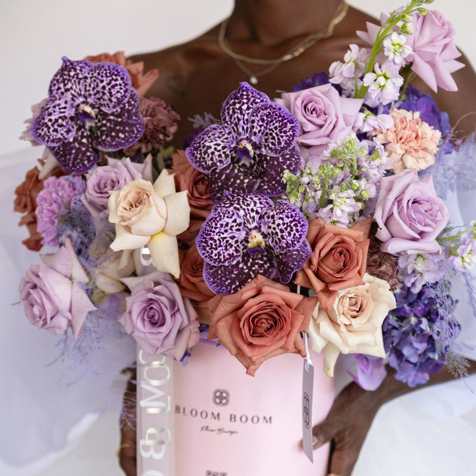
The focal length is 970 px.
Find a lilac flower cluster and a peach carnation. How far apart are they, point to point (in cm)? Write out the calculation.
Lilac flower cluster: pixel (338, 182), depth ≈ 86.3 cm
Peach carnation: pixel (410, 141), depth ≈ 90.3 cm
Offset in the image plane ≈ 8.1 cm
Depth offset = 90.3 − 86.3 = 4.0 cm
Distance = √(offset in the image plane² + depth offset²) = √(8.1² + 4.0²) = 9.0 cm
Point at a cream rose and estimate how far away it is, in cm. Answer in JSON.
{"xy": [151, 219], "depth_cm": 84.9}
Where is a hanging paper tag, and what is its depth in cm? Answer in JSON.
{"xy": [308, 402], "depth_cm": 89.1}
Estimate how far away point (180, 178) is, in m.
0.905
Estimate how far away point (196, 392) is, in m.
0.954
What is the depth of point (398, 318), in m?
0.948
